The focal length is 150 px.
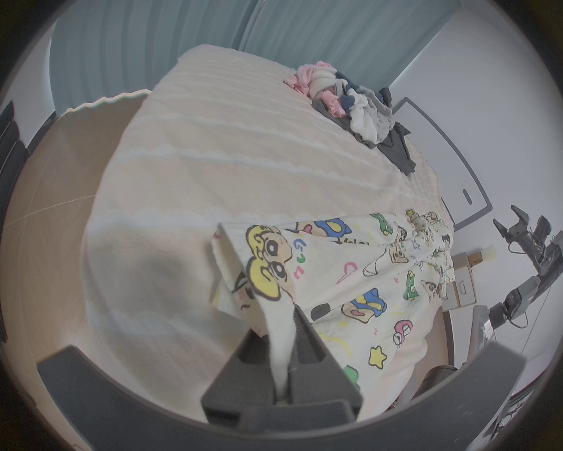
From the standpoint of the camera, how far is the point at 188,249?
98 millimetres

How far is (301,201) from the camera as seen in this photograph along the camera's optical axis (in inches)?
6.60

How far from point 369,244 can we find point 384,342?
9.9 cm

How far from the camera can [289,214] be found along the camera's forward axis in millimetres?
151

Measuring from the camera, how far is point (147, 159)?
0.113 metres

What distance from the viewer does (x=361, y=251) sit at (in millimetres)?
131

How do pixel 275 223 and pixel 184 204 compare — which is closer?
pixel 184 204

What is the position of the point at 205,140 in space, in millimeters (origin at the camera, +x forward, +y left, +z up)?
(152, 89, 100)

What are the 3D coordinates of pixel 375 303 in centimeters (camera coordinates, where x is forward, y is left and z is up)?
(11.7, -8.7, -7.2)

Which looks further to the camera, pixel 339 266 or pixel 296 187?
pixel 296 187

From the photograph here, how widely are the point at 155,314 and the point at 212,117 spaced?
0.236 metres

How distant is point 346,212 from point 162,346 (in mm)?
227

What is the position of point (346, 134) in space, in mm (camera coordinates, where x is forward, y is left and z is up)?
(375, -187, 263)

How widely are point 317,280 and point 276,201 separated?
0.286 feet

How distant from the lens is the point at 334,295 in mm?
106

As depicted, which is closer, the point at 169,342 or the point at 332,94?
the point at 169,342

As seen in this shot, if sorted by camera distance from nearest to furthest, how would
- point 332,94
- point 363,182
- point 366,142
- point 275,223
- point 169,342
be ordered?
point 169,342, point 275,223, point 363,182, point 332,94, point 366,142

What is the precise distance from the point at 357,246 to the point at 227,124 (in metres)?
0.224

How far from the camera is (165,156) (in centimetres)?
12.3

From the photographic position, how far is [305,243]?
0.352ft

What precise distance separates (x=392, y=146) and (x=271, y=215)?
659 mm

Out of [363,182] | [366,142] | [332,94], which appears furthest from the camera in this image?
[366,142]

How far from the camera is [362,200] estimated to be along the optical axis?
22.8 centimetres
